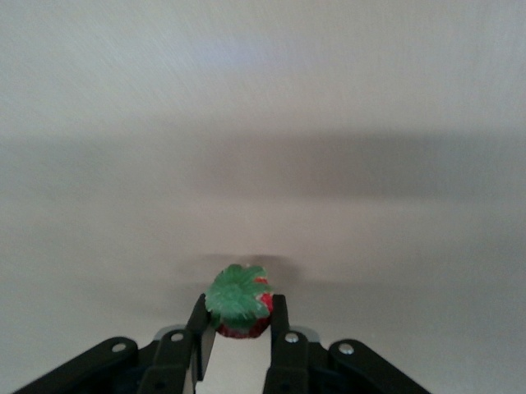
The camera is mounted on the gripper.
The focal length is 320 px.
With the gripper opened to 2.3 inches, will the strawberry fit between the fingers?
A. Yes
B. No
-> A. Yes
